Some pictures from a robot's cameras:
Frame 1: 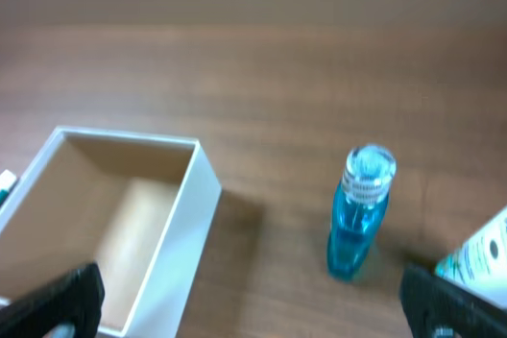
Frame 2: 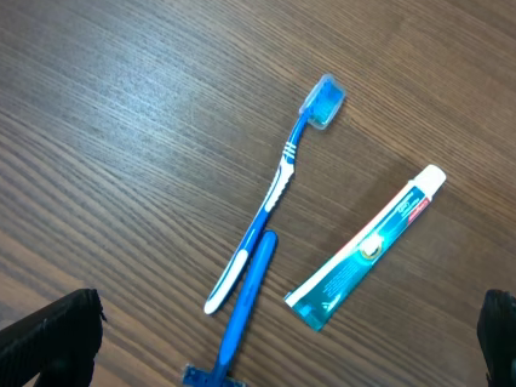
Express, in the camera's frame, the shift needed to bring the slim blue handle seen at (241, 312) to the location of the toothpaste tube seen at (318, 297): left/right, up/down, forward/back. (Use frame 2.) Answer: right: 51 millimeters, up: 6 millimeters and forward: 13 millimeters
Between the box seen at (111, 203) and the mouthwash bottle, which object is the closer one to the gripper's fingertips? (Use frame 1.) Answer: the mouthwash bottle
